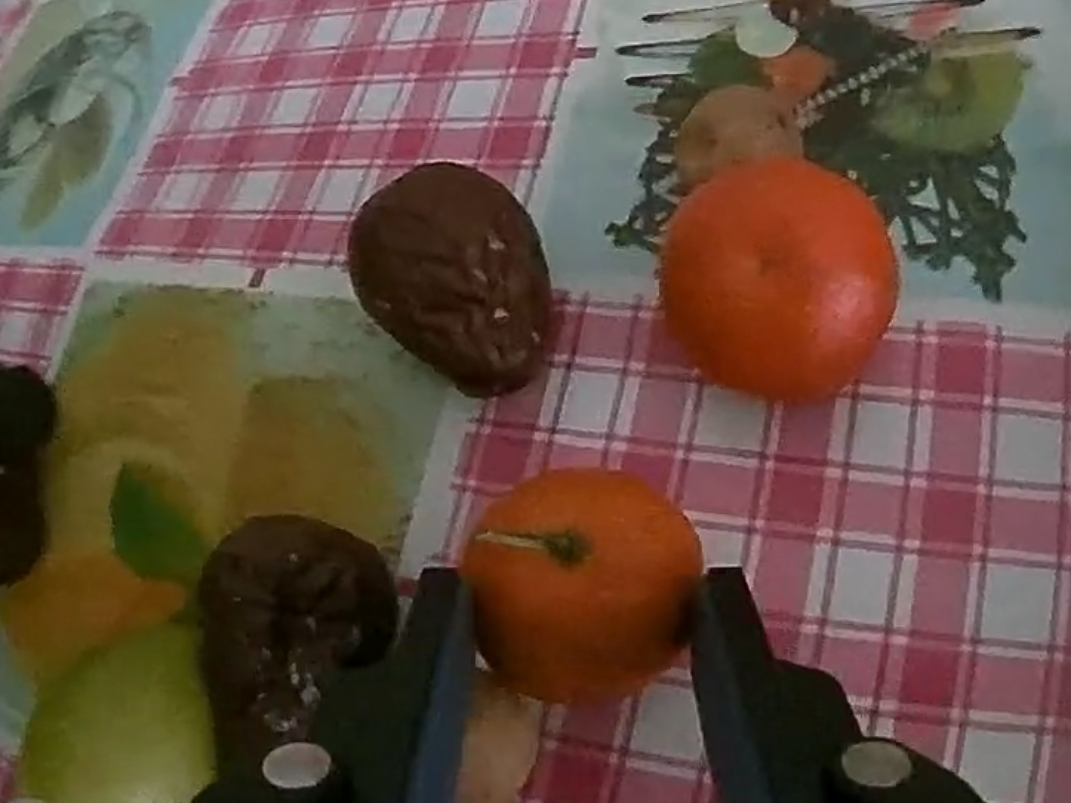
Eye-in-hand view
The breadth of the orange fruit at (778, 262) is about 1.5in.
